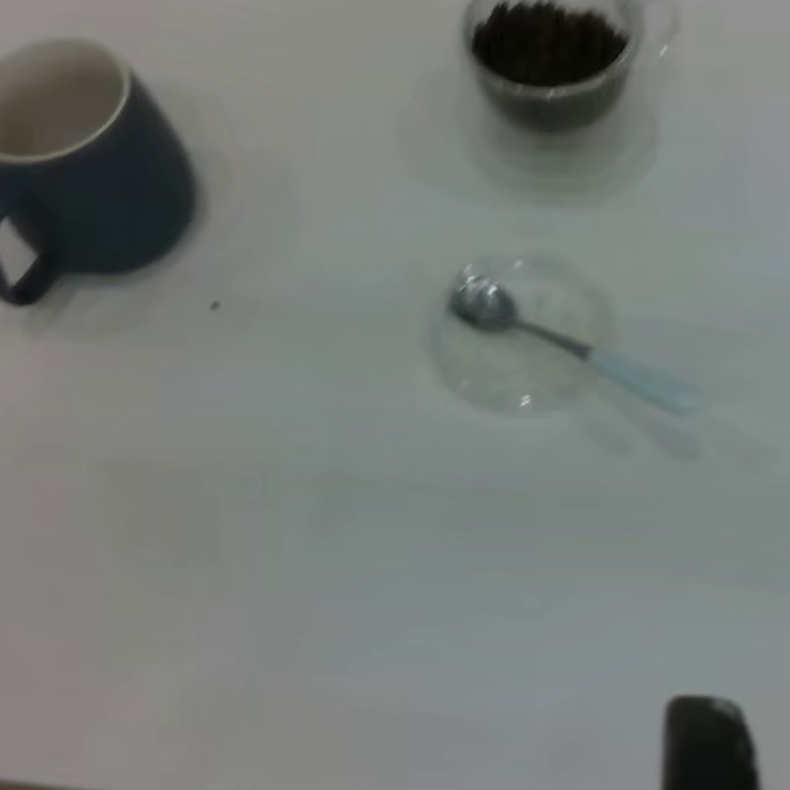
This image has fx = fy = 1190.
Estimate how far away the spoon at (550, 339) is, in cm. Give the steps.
Real size: about 12.8 cm
Edges: (457, 289), (686, 414)
Size in the image = sqrt((686 - 457)^2 + (414 - 289)^2) = 261 px
Distance = focal length * real size / size in the image = 1190 * 12.8 / 261 = 58.4 cm
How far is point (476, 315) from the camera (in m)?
0.572
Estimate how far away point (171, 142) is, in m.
0.590
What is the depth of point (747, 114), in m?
0.624
